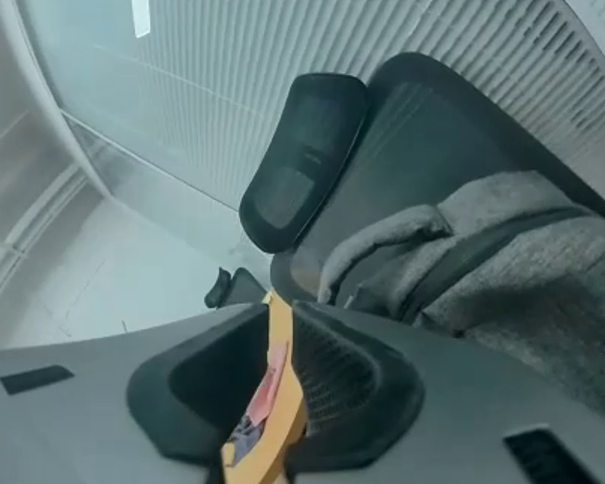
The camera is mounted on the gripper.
[request] From the camera, how far is the spot at (304, 127)?
[reply] approx. 39.1 centimeters
[request] In this picture, how far from the camera is the spot at (472, 68)?
[reply] approx. 28.1 centimeters
[request] Say the depth of the spot at (239, 20).
[reply] approx. 31.4 centimeters
[request] Work out how far the spot at (128, 140) is from the camera's viewpoint.
[reply] approx. 83.0 centimeters
[request] Along the viewing direction, how far away is the spot at (279, 286)?
[reply] approx. 52.9 centimeters
[request] If you measured straight from the spot at (304, 127) to the spot at (472, 68) with a ruler, what would you get?
[reply] approx. 33.7 centimeters
[request] Give me the direct distance from the spot at (96, 203) to the spot at (239, 20).
[reply] approx. 254.6 centimeters
